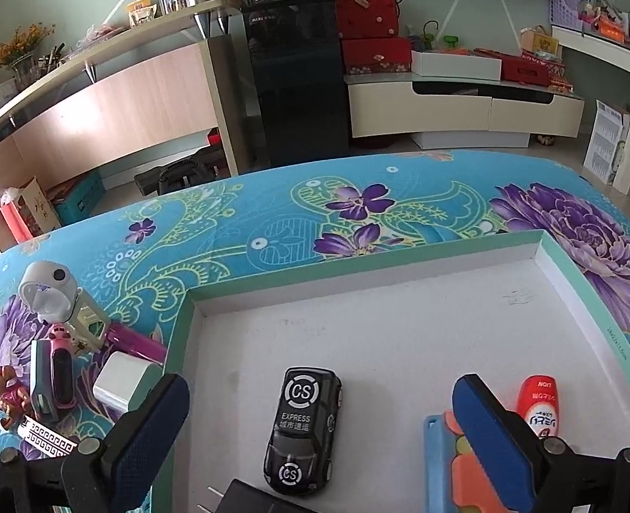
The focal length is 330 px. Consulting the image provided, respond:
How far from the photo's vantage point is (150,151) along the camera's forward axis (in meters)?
1.499

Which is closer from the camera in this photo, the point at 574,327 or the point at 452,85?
the point at 574,327

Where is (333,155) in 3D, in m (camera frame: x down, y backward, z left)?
(-0.412, -1.282, -0.074)

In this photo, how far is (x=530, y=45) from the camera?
4.020ft

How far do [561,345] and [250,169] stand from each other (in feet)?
4.172

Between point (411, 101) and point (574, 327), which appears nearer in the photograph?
point (574, 327)

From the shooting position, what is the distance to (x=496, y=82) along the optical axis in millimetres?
1155

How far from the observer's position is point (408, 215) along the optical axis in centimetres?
30.2

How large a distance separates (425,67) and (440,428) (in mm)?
1394

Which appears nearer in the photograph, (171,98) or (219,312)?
(219,312)

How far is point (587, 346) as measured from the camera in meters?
0.168

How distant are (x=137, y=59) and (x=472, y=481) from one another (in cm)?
177.2

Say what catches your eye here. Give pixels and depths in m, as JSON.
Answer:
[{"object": "red-capped tube", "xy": [540, 406], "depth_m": 0.130}, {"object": "TV stand", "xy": [463, 106], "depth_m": 1.191}, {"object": "white tray", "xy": [426, 313], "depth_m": 0.216}, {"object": "black toy car", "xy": [301, 432], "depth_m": 0.140}, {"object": "blue-and-orange case", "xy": [457, 483], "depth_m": 0.113}]

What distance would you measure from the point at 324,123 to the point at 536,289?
3.706 ft

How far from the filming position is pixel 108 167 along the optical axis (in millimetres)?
1502

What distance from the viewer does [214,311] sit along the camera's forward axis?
0.782 feet

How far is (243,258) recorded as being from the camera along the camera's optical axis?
286mm

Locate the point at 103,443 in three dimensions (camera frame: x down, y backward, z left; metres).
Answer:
(0.047, -0.061, 0.056)
